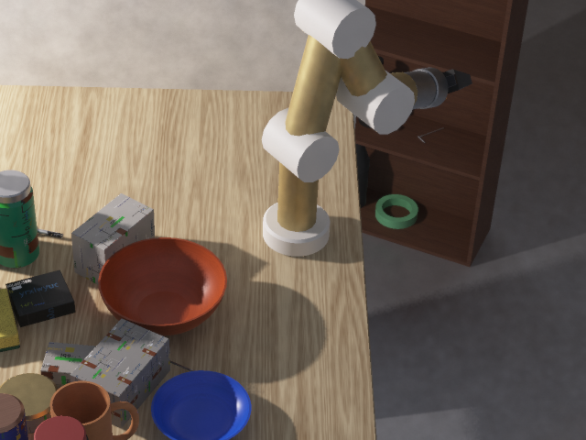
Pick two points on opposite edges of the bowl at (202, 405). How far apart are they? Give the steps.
Actual size ≈ 13.3 cm
Edge pixels: (151, 405), (250, 405)
Apparent size = 250 - 151 = 99 px
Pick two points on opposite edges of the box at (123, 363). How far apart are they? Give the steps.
Actual size ≈ 9.9 cm
Edge pixels: (99, 343), (154, 389)
Apparent size = sqrt((154 - 99)^2 + (389 - 343)^2) = 72 px
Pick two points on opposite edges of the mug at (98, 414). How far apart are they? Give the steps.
Actual size ≈ 12.0 cm
Edge pixels: (56, 390), (132, 434)
Apparent size = sqrt((132 - 56)^2 + (434 - 390)^2) = 88 px
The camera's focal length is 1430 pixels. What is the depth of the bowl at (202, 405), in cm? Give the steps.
Depth = focal length * actual size / apparent size = 1430 * 13.3 / 99 = 192.1 cm
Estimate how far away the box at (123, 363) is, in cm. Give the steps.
Depth = focal length * actual size / apparent size = 1430 * 9.9 / 72 = 196.6 cm
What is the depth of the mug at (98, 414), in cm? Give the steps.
Depth = focal length * actual size / apparent size = 1430 * 12.0 / 88 = 195.0 cm
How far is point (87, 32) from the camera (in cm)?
243.6
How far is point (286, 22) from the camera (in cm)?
242.7
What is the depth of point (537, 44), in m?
4.255
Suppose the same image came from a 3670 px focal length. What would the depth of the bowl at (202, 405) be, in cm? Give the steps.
Depth = focal length * actual size / apparent size = 3670 * 13.3 / 99 = 493.0 cm
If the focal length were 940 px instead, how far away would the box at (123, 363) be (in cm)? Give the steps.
Depth = focal length * actual size / apparent size = 940 * 9.9 / 72 = 129.2 cm
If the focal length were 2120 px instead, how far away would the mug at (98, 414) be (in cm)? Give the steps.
Depth = focal length * actual size / apparent size = 2120 * 12.0 / 88 = 289.1 cm
